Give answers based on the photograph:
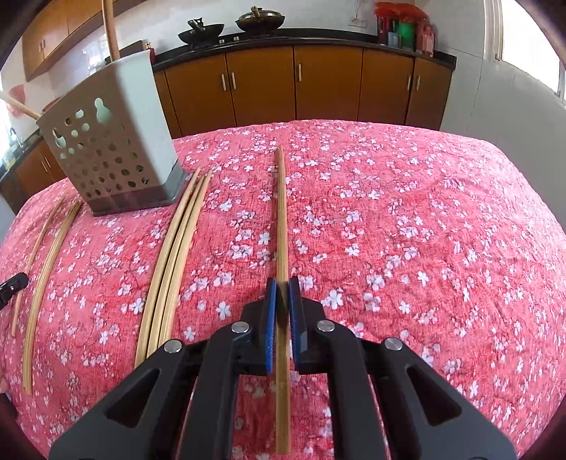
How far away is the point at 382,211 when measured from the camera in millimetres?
170

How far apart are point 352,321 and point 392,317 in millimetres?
25

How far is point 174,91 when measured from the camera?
3.338 ft

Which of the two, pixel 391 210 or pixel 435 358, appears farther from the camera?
pixel 391 210

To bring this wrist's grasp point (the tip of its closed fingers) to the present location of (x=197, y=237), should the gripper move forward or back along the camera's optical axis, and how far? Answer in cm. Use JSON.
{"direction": "forward", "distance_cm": 3.2}

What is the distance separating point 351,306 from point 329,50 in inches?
53.48

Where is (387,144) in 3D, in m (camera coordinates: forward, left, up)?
(0.251, -0.139, 0.114)

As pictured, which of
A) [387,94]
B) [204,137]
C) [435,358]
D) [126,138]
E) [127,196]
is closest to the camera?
[435,358]

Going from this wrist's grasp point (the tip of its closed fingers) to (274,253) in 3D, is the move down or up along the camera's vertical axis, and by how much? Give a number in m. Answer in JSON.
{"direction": "up", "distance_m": 0.021}

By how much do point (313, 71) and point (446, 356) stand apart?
1.375 meters

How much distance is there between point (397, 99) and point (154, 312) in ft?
5.352

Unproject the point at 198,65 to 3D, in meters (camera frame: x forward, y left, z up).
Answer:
(0.925, 0.479, 0.944)

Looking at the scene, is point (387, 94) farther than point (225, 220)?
Yes

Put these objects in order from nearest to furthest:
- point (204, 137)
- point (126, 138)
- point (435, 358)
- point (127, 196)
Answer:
1. point (435, 358)
2. point (126, 138)
3. point (127, 196)
4. point (204, 137)

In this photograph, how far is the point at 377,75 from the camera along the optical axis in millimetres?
1023

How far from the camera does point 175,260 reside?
0.145 meters

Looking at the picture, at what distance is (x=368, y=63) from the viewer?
0.965 m

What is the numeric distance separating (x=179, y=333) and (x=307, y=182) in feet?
0.533

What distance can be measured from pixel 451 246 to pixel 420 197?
0.200 feet

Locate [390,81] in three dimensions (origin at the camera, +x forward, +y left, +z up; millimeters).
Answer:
(1042, -700, 961)

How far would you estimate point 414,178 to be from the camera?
0.653ft

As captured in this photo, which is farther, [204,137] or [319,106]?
[319,106]

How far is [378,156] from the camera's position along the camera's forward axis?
0.230 m

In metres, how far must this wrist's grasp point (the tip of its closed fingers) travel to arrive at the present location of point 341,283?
0.036

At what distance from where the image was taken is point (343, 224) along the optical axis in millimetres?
164

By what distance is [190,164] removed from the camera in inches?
9.30

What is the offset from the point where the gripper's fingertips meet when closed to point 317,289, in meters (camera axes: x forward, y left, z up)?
(0.000, -0.020, 0.000)
